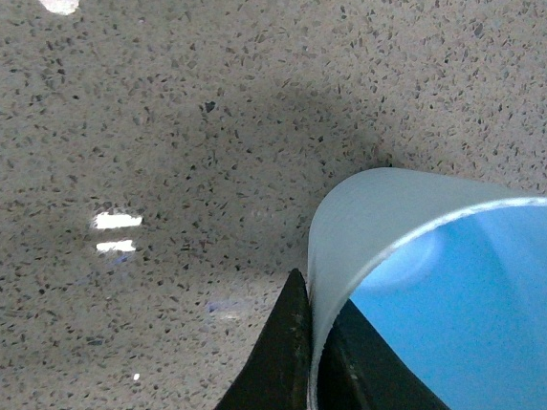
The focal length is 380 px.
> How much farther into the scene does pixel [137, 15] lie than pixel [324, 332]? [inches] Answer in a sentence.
Compared with pixel [324, 332], pixel [137, 15] is farther from the lens by 2.3 inches.
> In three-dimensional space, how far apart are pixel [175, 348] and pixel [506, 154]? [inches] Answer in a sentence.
The direct distance between pixel [175, 348] and pixel [506, 154] works out to 6.7 inches.
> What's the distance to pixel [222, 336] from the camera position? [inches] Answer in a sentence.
Pixel [222, 336] is at a depth of 6.2 inches.
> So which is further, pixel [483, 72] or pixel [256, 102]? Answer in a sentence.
Depth comparison of pixel [483, 72] and pixel [256, 102]: the farther is pixel [483, 72].
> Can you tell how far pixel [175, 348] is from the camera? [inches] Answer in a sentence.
The range from the camera to pixel [175, 348] is 6.0 inches.
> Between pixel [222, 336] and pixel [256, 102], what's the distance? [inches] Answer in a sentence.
Pixel [222, 336] and pixel [256, 102] are 3.8 inches apart.
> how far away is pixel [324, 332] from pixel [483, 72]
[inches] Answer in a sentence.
The distance separating pixel [483, 72] and pixel [324, 332] is roughly 5.9 inches.
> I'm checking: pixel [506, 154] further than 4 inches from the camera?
yes
